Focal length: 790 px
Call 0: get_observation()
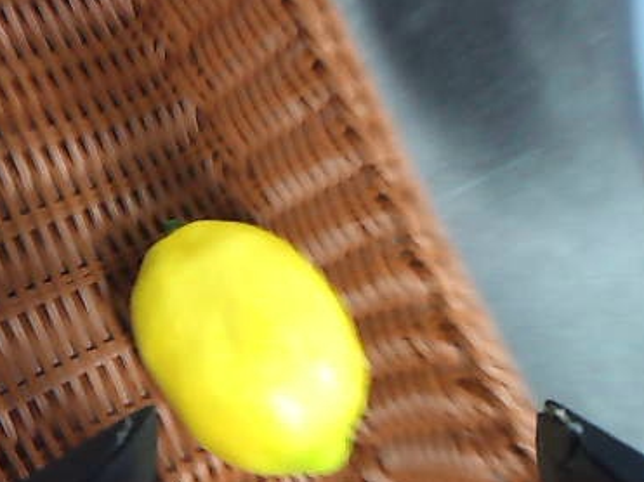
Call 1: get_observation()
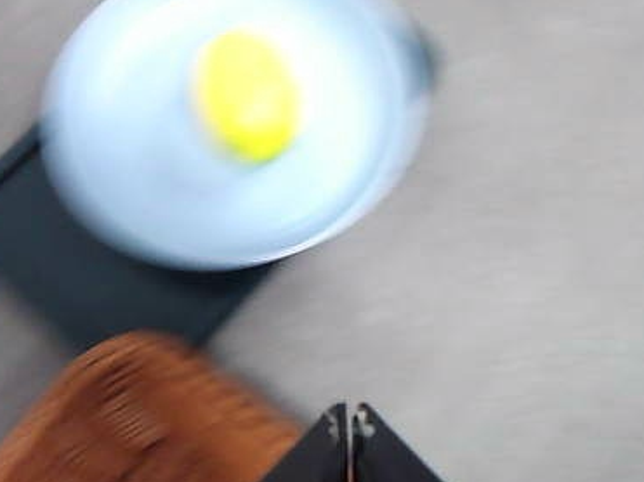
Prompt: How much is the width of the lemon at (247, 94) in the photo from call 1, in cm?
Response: About 5.4 cm

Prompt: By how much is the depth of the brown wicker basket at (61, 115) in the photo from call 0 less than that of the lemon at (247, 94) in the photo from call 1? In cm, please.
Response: 16.6 cm

